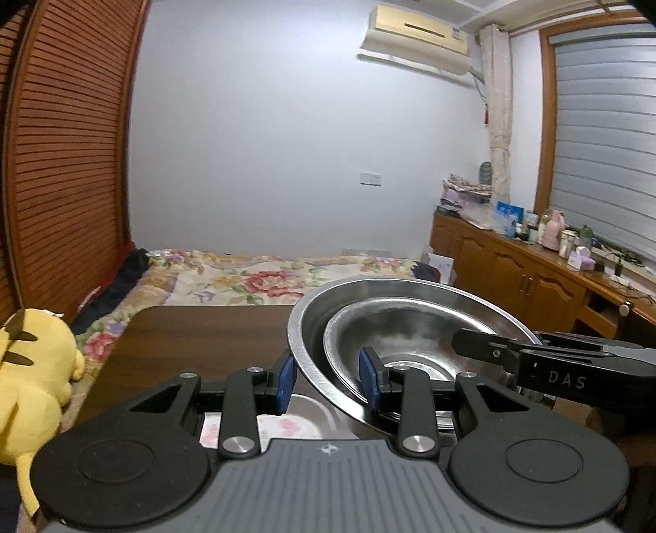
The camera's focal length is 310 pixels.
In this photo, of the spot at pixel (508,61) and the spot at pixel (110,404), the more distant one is the spot at pixel (508,61).
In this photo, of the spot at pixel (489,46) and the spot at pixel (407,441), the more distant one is the spot at pixel (489,46).
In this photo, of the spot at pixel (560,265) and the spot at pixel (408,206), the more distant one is the spot at pixel (408,206).
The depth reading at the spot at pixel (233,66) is 165 centimetres.
